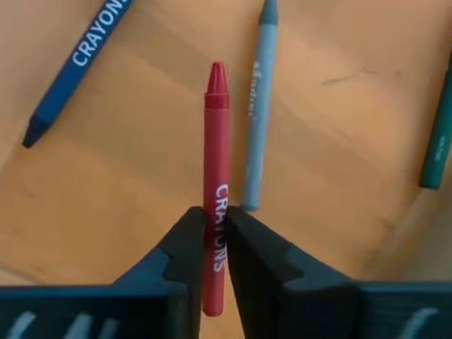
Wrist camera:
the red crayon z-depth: 93 millimeters
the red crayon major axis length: 82 millimeters
